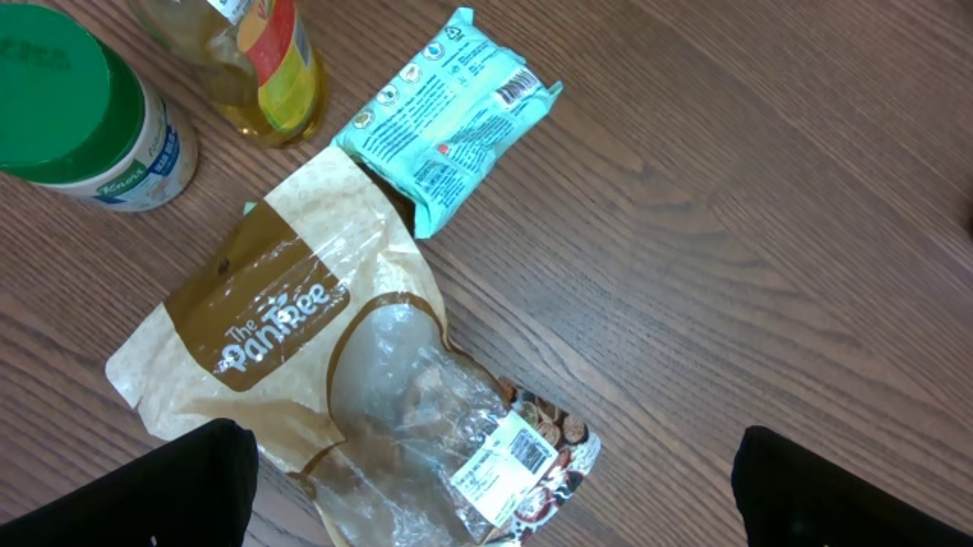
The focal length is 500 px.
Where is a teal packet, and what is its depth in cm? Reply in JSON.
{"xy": [449, 114], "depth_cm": 27.4}
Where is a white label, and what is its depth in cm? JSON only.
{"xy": [502, 464], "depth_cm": 25.3}
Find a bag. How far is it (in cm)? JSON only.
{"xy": [259, 327], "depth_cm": 22.5}
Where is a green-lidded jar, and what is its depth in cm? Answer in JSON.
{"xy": [69, 91], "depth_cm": 18.9}
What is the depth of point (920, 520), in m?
0.06
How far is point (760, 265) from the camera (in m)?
0.32
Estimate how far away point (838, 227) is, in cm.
33.0
